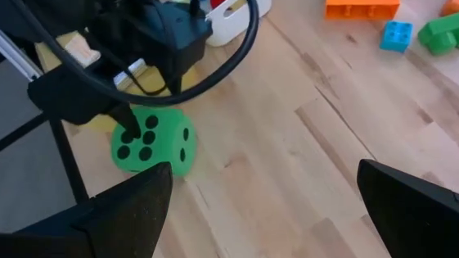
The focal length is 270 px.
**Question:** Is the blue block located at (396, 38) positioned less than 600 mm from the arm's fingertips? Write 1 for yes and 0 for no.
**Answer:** 1

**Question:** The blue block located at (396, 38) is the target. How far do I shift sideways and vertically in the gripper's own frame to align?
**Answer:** right 184 mm, then up 46 mm

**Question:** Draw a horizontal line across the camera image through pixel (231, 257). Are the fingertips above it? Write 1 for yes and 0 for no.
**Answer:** 1

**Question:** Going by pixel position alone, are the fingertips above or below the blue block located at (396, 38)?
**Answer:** below

